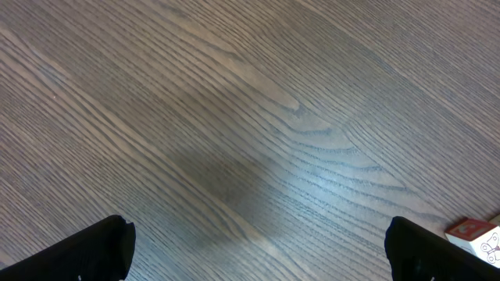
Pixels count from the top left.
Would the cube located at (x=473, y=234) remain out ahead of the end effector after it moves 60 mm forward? yep
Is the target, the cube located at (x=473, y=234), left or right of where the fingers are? right
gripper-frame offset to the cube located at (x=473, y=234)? 199 mm to the right / 102 mm down / 94 mm forward
